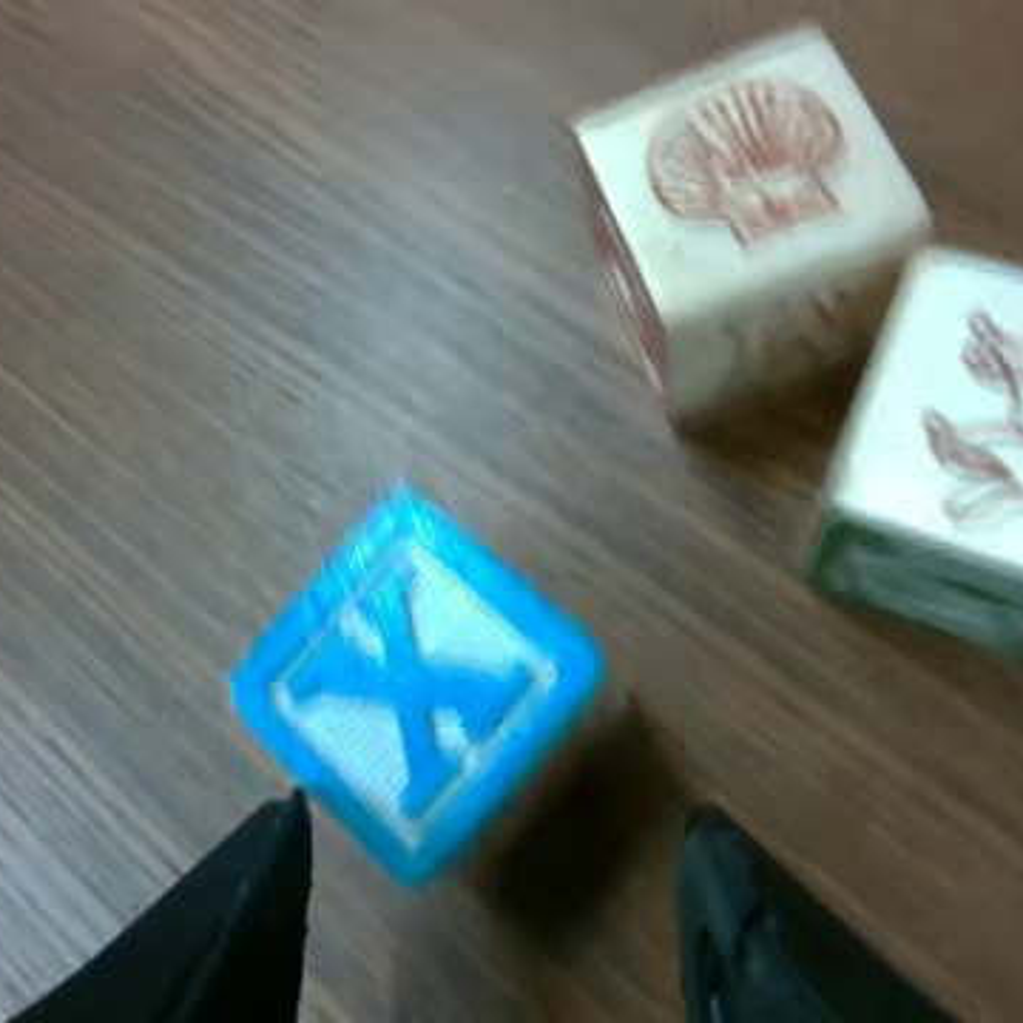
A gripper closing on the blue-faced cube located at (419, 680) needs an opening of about 1.2 inches.
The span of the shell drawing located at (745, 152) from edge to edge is 0.8 inches.
